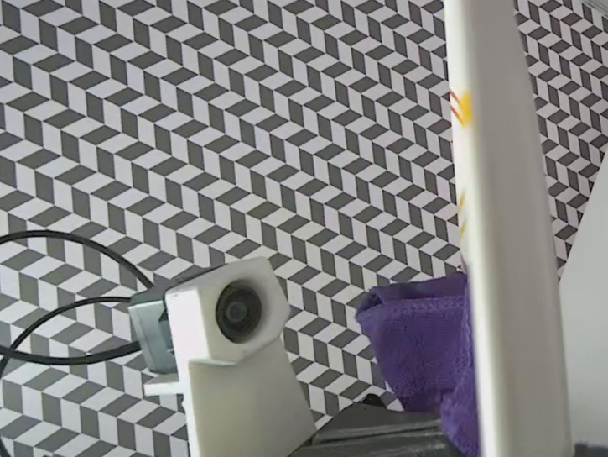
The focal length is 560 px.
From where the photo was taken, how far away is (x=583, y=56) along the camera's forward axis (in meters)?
0.76

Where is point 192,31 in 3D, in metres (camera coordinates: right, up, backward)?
(-0.134, 0.237, -0.786)

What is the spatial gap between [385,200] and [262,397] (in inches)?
22.32

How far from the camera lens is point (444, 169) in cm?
78.5

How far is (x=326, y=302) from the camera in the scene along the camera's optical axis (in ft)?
2.58

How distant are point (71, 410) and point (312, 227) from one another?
31.3 cm

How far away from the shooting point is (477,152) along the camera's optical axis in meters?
0.07

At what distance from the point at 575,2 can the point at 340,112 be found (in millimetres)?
393

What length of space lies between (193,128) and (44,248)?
198 mm

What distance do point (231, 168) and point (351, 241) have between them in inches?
6.87

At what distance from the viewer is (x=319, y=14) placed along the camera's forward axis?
0.78 m

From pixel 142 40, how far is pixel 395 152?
1.107 feet

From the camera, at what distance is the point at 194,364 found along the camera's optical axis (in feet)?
0.78

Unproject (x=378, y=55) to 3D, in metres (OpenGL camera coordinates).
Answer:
(0.101, 0.224, -0.783)

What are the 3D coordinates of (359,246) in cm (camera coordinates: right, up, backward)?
(7.7, -2.3, -78.8)

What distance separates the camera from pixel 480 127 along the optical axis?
0.07 m

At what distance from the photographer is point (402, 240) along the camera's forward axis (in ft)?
2.58

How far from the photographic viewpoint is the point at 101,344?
0.79 m
